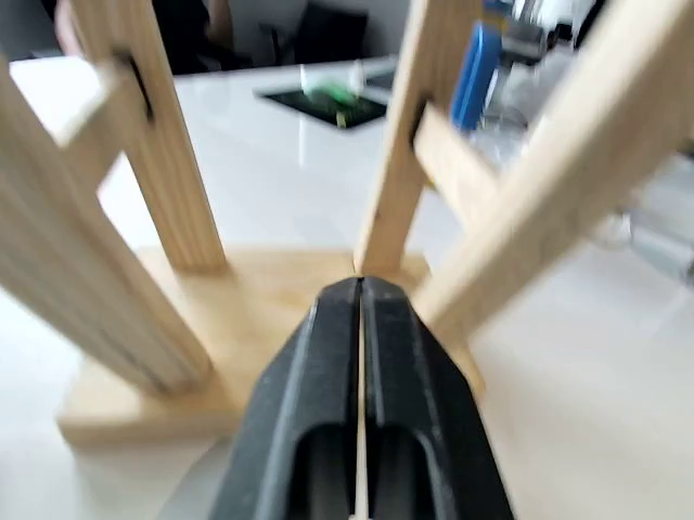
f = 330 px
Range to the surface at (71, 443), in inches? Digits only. 6.0
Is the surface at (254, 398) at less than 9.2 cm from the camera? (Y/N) Y
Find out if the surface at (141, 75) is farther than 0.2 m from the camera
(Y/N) N
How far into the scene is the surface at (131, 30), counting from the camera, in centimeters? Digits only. 13.7
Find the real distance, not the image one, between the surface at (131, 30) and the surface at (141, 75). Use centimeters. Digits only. 1.7
